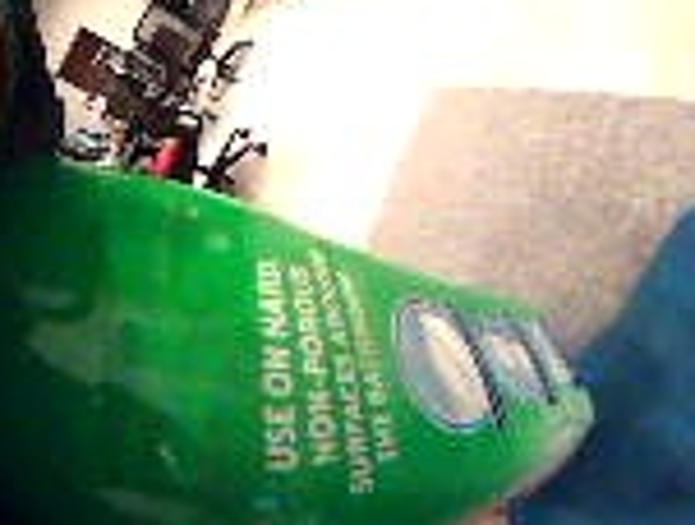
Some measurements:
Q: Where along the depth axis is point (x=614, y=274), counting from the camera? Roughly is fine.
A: Around 0.15 m
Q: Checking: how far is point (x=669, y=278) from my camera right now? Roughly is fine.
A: Around 0.11 m
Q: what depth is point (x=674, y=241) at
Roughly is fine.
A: Around 0.11 m
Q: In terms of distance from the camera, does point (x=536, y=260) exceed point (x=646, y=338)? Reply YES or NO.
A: YES
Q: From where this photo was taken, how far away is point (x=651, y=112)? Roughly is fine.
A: Around 0.13 m
